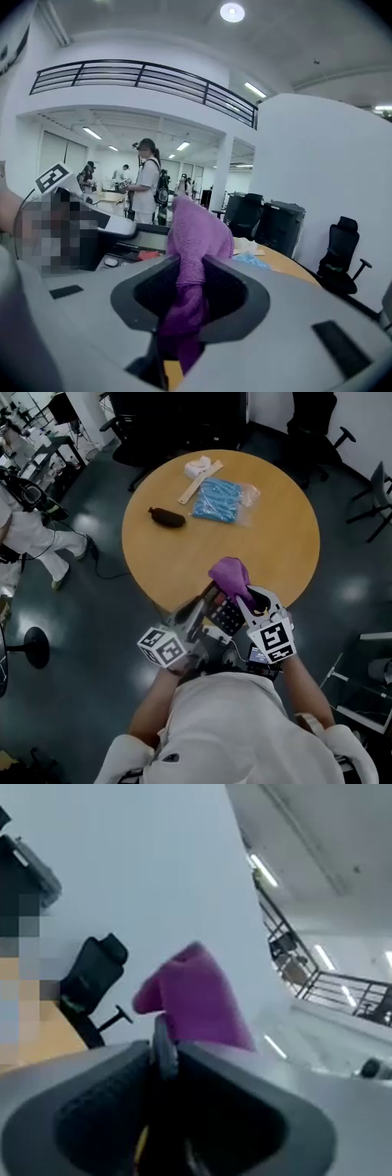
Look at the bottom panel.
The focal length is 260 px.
> As seen in the photo, which lies farther from the camera: the spot at <181, 836> or the spot at <304, 853>?
the spot at <304, 853>
> Please tell me the depth of the spot at <365, 833> as seen from the camera. (in metres)
~4.27 m
> From the camera, how far is the spot at <160, 915> in metres?
~2.39 m
> Please report the distance between the lens and the spot at <361, 1042>. (in metres)
~3.62 m
> the depth at the spot at <111, 824> in metres?
~2.01 m
